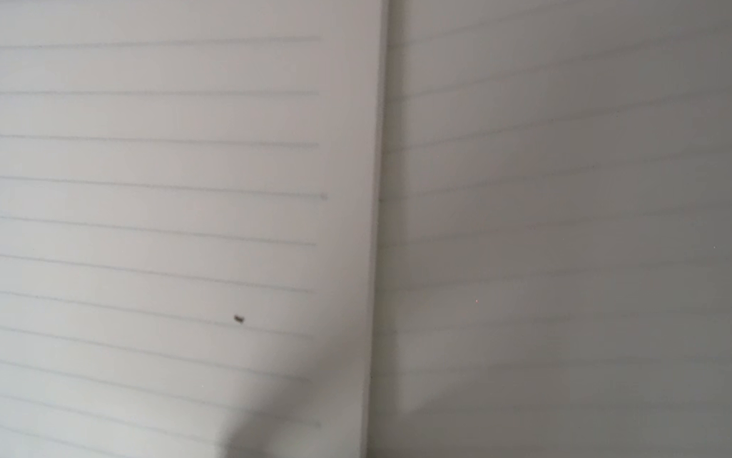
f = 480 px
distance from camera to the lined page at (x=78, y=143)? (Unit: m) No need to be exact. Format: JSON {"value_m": 0.09}
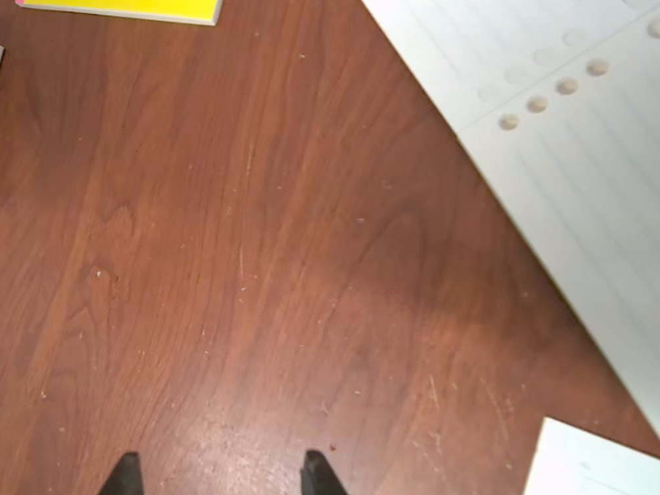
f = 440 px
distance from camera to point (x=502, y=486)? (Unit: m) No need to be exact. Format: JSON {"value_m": 0.17}
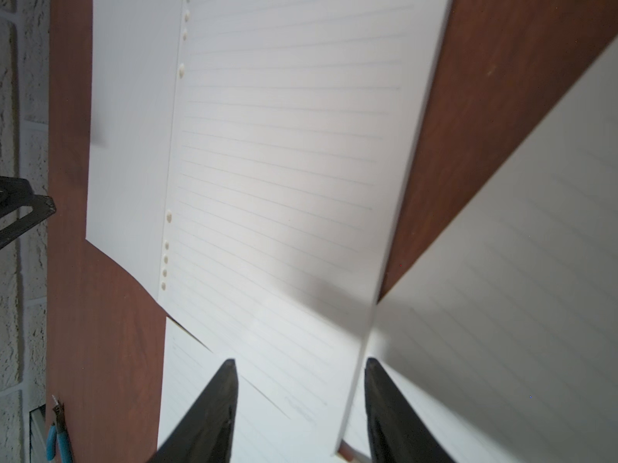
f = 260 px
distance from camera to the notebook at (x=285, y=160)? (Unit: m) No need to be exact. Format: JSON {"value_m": 0.12}
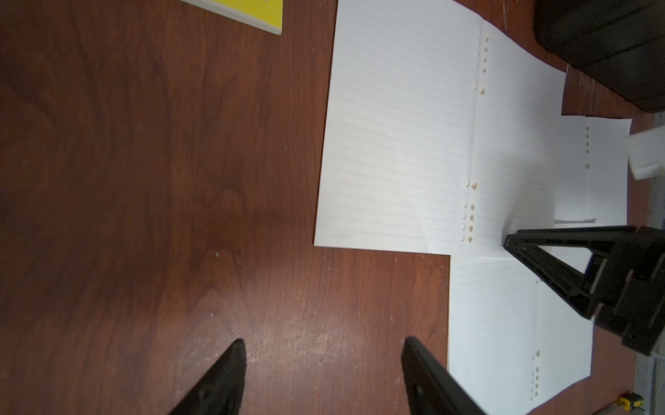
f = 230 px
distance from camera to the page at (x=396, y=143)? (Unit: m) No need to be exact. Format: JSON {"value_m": 0.19}
